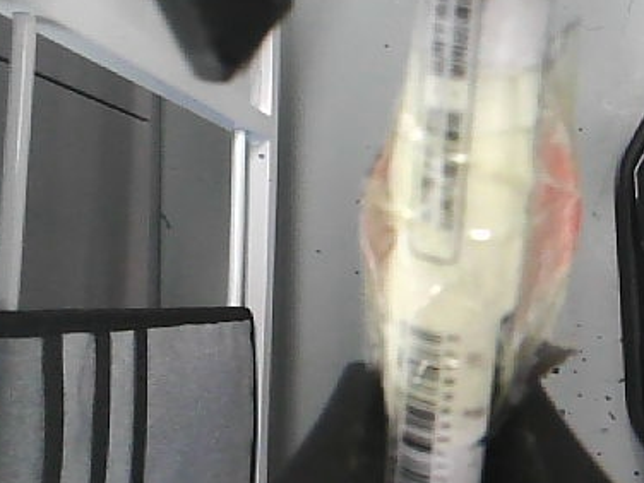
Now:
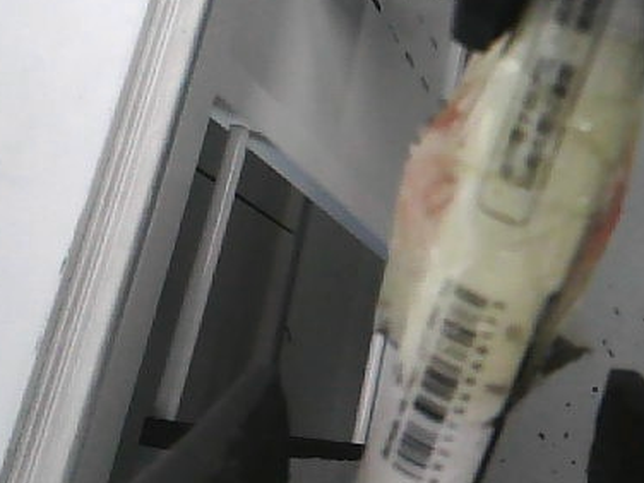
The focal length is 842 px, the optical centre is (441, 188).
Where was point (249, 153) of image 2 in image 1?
[46, 40]
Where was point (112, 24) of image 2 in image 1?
out of view
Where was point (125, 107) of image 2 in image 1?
out of view
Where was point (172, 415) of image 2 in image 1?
[17, 311]
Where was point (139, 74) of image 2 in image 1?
out of view
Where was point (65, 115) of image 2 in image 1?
out of view
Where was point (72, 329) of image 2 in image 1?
out of view
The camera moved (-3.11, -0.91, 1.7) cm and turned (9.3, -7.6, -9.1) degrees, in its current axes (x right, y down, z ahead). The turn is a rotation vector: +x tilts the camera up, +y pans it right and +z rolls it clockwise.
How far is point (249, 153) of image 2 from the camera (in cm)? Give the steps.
In image 1: (46, 40)
Lens distortion: small
Without the rotation = (46, 40) rotated by (-9.3, 7.6, 9.1) degrees = (196, 134)
Disparity in x = 196 - 249 = -53 px
Pixels from centre = 196 - 441 = -245 px
Depth = (focal length * move right - pixels from centre * move ahead) / disparity = (842 * (-3.11) - (-245) * 1.7) / (-53) = (-2618.62 - (-416.5)) / (-53) = -2202.12 / (-53) = 41.5 cm
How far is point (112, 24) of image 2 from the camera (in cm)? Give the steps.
In image 1: out of view, so can't triangulate
Depth by eye ≈ 27.9 cm
